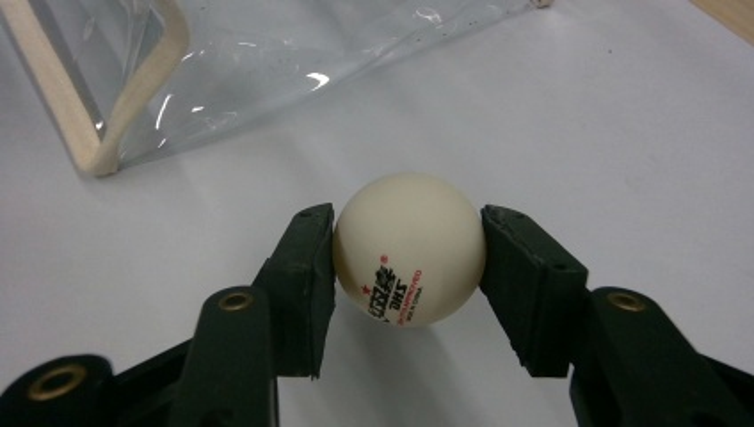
<question>6.7 cm wide hole, the white ball at (409, 248) pass or not
Return a boolean.</question>
<answer>true</answer>
<question>Depth reading at the white ball at (409, 248)?</question>
<answer>7.2 cm</answer>
